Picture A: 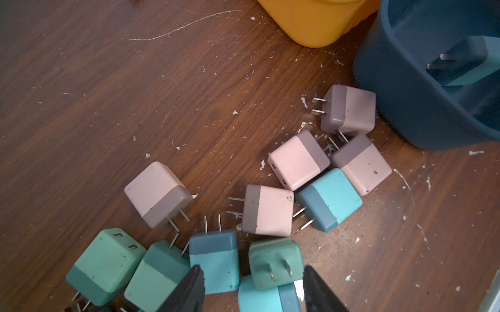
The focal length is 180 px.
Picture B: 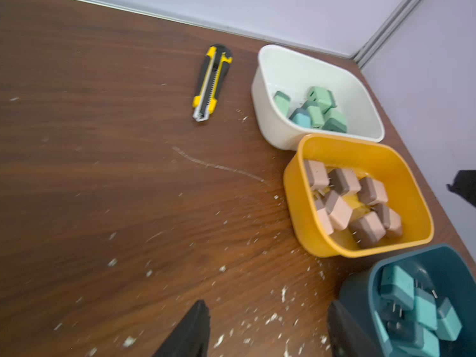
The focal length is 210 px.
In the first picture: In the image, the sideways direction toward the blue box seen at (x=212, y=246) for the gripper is left.
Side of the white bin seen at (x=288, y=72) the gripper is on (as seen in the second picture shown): left
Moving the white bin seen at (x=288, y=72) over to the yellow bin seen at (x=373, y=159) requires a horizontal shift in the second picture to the right.
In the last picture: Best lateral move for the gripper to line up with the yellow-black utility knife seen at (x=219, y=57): left.
